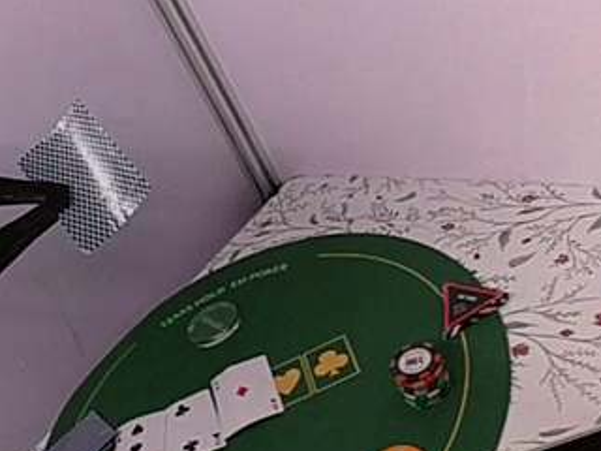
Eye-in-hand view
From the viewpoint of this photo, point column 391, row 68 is 27 in away.
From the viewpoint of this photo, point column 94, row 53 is 29 in away.
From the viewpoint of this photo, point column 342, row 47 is 28 in away.
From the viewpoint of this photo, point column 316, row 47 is 29 in away.
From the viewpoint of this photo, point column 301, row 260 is 29 in away.
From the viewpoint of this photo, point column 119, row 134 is 31 in away.
